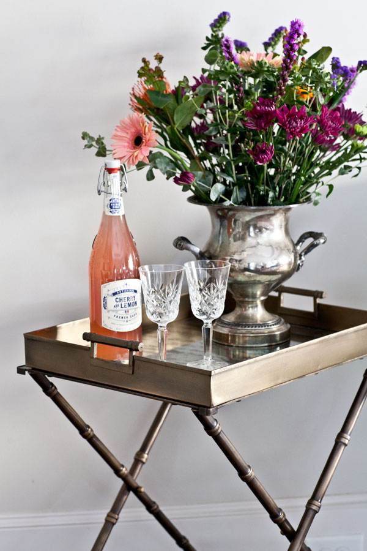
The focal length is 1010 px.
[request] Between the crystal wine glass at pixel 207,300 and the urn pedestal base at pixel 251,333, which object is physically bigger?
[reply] the crystal wine glass
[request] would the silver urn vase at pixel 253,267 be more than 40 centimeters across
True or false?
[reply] false
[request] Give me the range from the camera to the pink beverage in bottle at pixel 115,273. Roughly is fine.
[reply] around 164 centimeters
